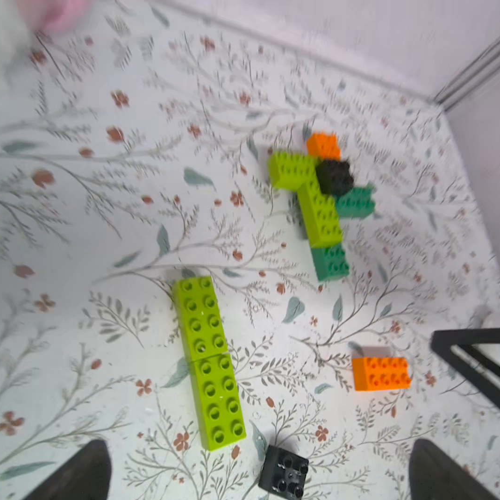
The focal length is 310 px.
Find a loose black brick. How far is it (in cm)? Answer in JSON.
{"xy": [284, 473], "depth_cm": 26.1}
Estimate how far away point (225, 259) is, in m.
0.309
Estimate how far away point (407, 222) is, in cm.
46.8
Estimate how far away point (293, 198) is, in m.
0.372
